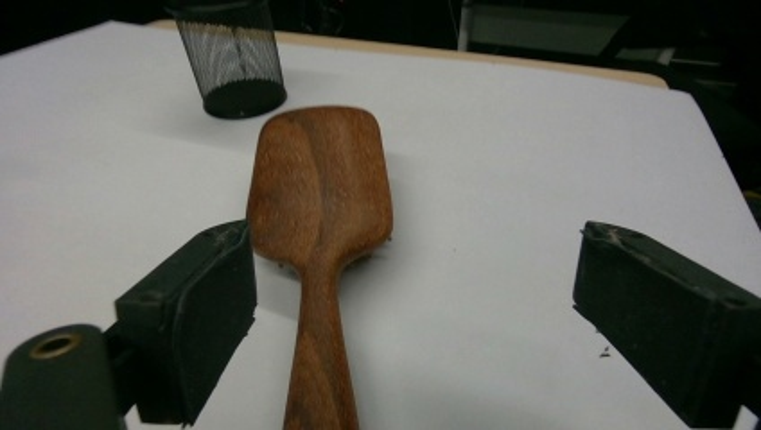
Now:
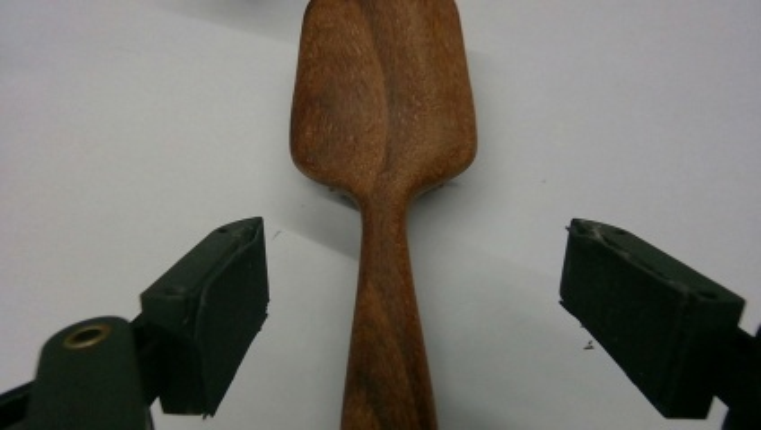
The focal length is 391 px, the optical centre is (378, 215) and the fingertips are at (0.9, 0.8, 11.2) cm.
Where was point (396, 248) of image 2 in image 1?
[328, 304]
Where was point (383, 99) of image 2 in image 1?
[317, 192]
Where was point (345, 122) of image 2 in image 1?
[288, 211]
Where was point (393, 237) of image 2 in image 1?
[325, 295]
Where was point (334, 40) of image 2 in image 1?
[282, 151]
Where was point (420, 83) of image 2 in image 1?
[347, 179]
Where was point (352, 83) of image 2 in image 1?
[294, 182]
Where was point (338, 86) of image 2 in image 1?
[283, 185]
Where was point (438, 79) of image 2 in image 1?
[361, 176]
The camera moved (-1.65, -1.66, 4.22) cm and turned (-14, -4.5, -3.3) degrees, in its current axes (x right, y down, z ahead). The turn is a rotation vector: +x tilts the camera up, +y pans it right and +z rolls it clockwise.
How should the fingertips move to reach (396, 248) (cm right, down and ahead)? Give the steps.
In image 1: (328, 304)
Lens distortion: small
Corrected for the turn = (328, 304) rotated by (14, 4.5, 3.3) degrees = (358, 205)
Disparity in y = 205 - 248 = -43 px
Pixels from centre = 205 - 215 = -10 px
Depth = (focal length · move down - pixels from centre · move ahead) / disparity = (391 · (-1.66) - (-10) · 4.22) / (-43) = (-649.06 - (-42.2)) / (-43) = -606.86 / (-43) = 14.1 cm
Right of the camera = (x - centre x) · depth / focal length = (396 - 378) · 14.1 / 391 = 0.6 cm
Down from the camera = (y - centre y) · depth / focal length = (248 - 215) · 14.1 / 391 = 1.2 cm
Offset = (right, down, depth) - fingertips = (0.6, 1.2, 14.1) - (0.9, 0.8, 11.2) = (-0.3, 0.4, 2.9) cm
Would closing now pinch that exact spot? no
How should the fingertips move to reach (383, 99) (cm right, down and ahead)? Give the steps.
In image 1: (317, 192)
Lens distortion: small
Corrected for the turn = (317, 192) rotated by (14, 4.5, 3.3) degrees = (350, 91)
Disparity in x = 350 - 383 = -33 px
Pixels from centre = 350 - 378 = -28 px
Depth = (focal length · move right - pixels from centre · move ahead) / disparity = (391 · (-1.65) - (-28) · 4.22) / (-33) = (-645.15 - (-118.16)) / (-33) = -526.99 / (-33) = 16.0 cm
Right of the camera = (x - centre x) · depth / focal length = (383 - 378) · 16.0 / 391 = 0.2 cm
Down from the camera = (y - centre y) · depth / focal length = (99 - 215) · 16.0 / 391 = -4.7 cm
Offset = (right, down, depth) - fingertips = (0.2, -4.7, 16.0) - (0.9, 0.8, 11.2) = (-0.7, -5.5, 4.8) cm
Would closing now pinch that exact spot? no
